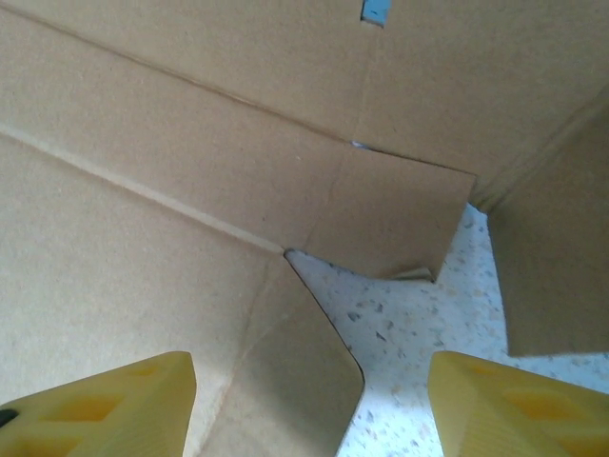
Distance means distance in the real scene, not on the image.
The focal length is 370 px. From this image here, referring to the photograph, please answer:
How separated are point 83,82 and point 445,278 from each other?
0.168m

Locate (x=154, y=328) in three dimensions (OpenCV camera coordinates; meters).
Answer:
(-0.058, 0.037, 0.143)

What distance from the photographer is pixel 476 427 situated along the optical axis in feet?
0.228

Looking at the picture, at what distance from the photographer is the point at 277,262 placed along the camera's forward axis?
5.57 inches

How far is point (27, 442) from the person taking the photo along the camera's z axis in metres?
0.059

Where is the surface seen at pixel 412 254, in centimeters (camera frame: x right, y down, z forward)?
(3.9, 0.8, 13.8)

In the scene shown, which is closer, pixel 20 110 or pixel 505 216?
pixel 505 216

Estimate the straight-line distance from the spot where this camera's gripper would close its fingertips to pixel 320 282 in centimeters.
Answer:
5.0

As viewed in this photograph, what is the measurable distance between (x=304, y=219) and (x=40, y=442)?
0.101 meters

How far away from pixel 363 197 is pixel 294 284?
0.041 meters

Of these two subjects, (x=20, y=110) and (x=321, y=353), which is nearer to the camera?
(x=321, y=353)

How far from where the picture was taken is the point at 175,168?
0.149m

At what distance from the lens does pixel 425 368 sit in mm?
133

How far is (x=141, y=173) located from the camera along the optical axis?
0.150m

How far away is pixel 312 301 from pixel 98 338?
0.085m

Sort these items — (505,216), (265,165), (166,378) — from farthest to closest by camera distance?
(265,165), (505,216), (166,378)

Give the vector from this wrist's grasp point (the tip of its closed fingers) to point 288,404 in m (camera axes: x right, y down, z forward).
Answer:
(-0.008, 0.028, 0.042)

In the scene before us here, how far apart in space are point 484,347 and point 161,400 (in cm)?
11.0

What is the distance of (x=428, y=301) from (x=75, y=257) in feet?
0.455

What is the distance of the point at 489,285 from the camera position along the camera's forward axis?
0.134 m

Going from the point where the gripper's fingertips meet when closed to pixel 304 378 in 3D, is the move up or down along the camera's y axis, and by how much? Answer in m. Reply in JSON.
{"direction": "down", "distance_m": 0.019}

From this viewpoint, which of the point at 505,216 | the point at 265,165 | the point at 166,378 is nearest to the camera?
the point at 166,378

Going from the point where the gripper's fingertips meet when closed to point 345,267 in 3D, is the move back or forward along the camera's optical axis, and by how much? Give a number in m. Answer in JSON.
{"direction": "forward", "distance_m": 0.046}

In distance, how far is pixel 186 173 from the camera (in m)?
0.149

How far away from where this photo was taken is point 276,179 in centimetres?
14.5

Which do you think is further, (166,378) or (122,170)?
(122,170)

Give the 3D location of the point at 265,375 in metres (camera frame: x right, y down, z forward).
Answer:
(-0.015, 0.053, 0.137)
